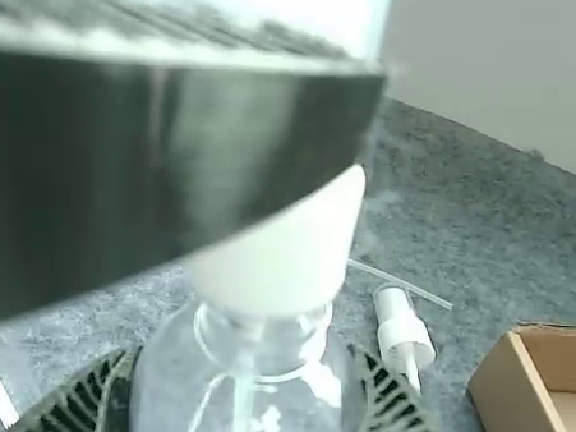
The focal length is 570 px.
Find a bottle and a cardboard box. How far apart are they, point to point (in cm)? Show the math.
Bottle: at (248, 403), depth ≈ 9.1 cm
Cardboard box: at (534, 389), depth ≈ 22.1 cm
Offset across the image ≈ 12.2 cm
Depth offset = 22.1 - 9.1 = 13.0 cm
Total distance = sqrt(offset across the image^2 + depth offset^2) = sqrt(12.2^2 + 13.0^2) = 17.8 cm
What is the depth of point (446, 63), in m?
0.43
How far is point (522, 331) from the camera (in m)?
0.25
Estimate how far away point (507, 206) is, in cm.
38.2
